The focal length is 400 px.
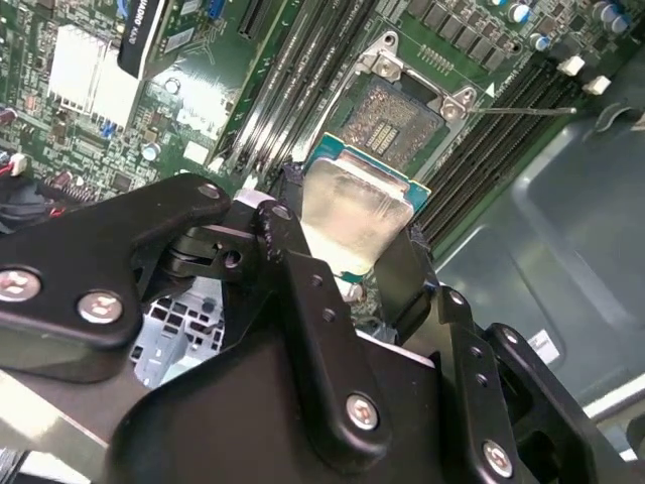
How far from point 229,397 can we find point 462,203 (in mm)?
240

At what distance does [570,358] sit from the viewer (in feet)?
0.579

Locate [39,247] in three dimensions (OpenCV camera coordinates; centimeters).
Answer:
(-4.5, 0.1, 6.4)

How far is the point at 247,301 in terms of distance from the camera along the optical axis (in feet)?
0.330

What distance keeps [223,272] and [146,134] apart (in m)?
0.173

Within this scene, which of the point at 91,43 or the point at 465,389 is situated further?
the point at 91,43

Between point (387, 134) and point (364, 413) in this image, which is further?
point (387, 134)

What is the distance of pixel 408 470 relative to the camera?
0.065m

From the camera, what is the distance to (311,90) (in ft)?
0.747

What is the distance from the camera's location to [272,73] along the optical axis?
0.222 meters

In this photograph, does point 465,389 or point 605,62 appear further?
point 605,62

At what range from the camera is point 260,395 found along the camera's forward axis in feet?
0.210

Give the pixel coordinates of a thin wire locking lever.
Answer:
(529, 111)

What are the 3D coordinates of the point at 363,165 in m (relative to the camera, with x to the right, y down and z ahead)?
(0.015, -0.026, 0.138)

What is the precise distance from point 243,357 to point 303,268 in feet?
0.084

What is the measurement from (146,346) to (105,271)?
9.99 inches

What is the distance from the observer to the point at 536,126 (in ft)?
0.781

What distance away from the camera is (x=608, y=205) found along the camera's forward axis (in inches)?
7.74
